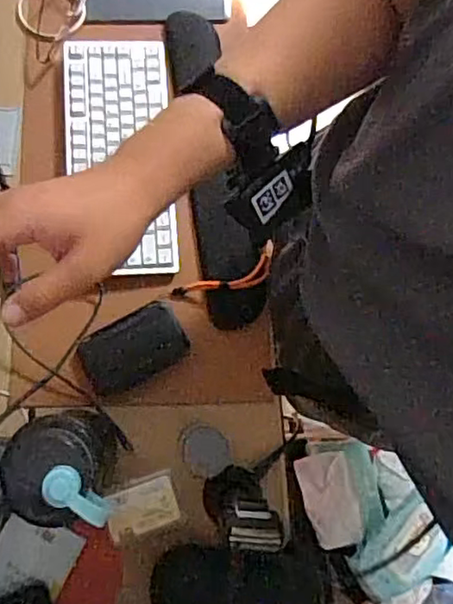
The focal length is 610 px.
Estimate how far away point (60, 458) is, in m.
0.556
